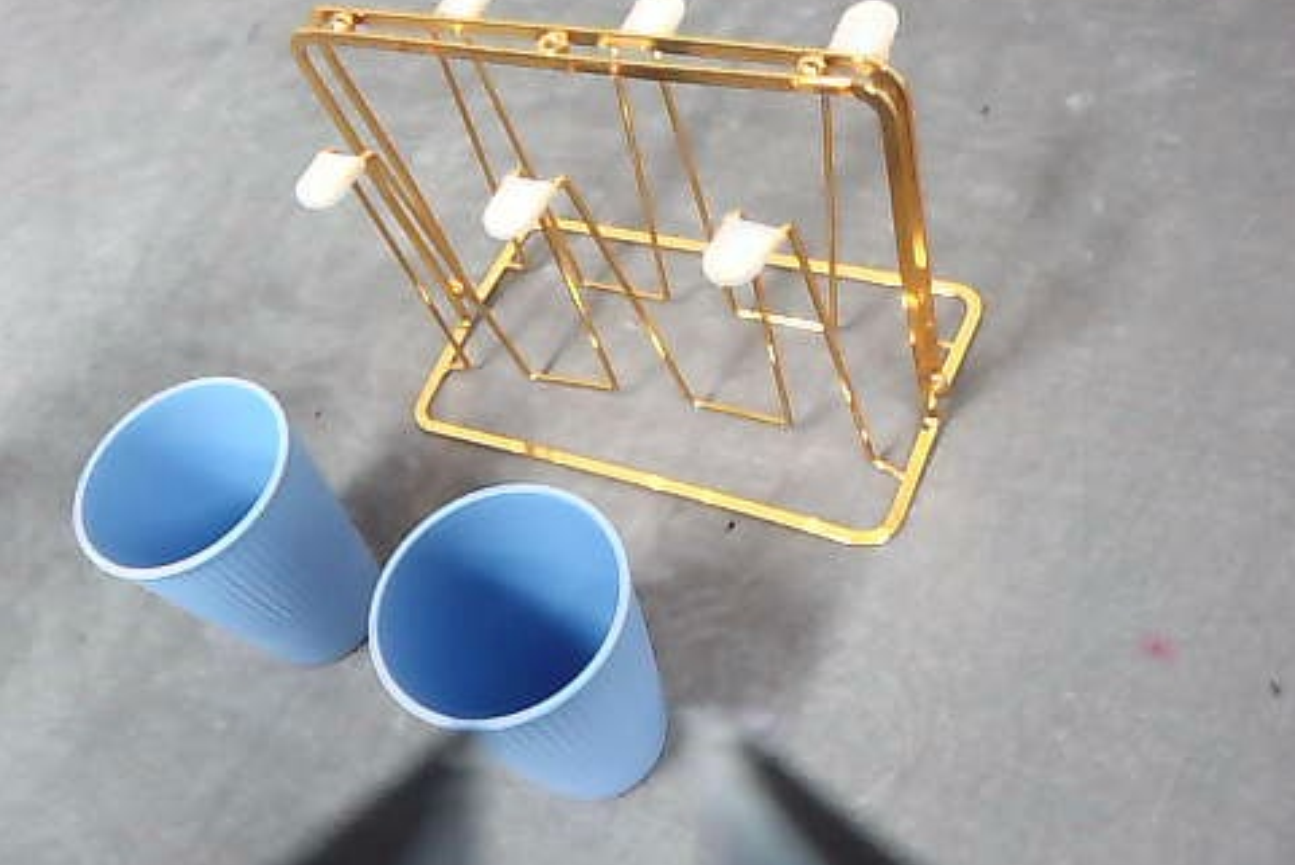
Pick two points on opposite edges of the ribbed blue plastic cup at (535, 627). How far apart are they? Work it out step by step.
Physical size ≈ 10.2 cm
Edges: (397, 552), (664, 698)
Apparent size = √((664 − 397)² + (698 − 552)²) = 304 px
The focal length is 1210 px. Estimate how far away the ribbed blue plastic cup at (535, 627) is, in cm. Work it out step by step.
Depth = focal length × physical size ÷ apparent size = 1210 × 10.2 ÷ 304 = 40.6 cm
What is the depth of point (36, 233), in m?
0.696
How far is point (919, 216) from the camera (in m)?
0.392
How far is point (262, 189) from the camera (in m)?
0.665
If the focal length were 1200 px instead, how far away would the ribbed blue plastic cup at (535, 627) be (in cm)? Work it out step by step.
Depth = focal length × physical size ÷ apparent size = 1200 × 10.2 ÷ 304 = 40.3 cm
